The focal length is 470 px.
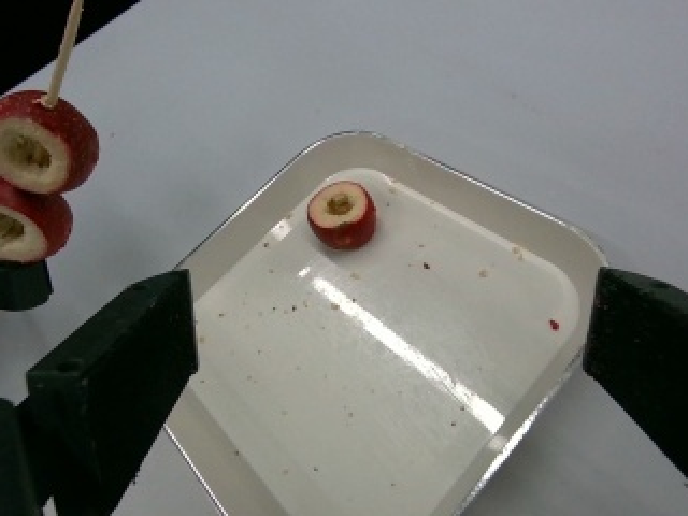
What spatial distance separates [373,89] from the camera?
26.9 cm

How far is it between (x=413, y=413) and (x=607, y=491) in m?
0.061

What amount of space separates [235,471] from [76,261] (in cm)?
16.4

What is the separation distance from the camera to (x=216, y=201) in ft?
0.840

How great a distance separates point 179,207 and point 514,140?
180 mm

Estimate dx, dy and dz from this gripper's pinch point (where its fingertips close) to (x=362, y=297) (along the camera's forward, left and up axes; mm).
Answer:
(80, 2, -10)

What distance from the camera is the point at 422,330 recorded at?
17.7cm

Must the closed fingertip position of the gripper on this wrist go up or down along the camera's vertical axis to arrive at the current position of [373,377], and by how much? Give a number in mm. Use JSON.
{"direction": "down", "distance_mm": 38}

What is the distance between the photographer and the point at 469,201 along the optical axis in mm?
193

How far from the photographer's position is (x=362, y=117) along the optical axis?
0.258 metres

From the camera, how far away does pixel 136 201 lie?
27.7cm

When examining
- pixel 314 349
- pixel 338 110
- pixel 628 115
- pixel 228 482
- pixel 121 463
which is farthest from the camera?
pixel 338 110

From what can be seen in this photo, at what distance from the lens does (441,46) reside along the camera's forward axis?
0.895 ft

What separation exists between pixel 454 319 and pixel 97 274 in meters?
0.191

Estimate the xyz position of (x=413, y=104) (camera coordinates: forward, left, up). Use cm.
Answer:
(25.2, -3.8, 8.3)

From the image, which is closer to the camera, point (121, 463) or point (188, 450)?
point (121, 463)

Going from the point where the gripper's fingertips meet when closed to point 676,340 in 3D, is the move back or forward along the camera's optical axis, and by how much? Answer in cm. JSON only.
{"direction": "back", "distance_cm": 4.2}

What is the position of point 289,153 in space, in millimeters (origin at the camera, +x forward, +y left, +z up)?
(260, 30, 58)

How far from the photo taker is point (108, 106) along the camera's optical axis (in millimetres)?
350

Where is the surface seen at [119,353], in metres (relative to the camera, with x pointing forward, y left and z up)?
(0.065, 0.031, -0.013)

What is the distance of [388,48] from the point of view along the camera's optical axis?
0.944 ft

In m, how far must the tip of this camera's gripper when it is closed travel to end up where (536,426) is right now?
0.081

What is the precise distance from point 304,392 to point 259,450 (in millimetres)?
26

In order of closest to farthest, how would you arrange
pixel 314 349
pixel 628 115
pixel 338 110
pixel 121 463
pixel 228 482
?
1. pixel 121 463
2. pixel 228 482
3. pixel 314 349
4. pixel 628 115
5. pixel 338 110

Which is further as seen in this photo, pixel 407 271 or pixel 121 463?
pixel 407 271

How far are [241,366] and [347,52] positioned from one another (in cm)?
21.0
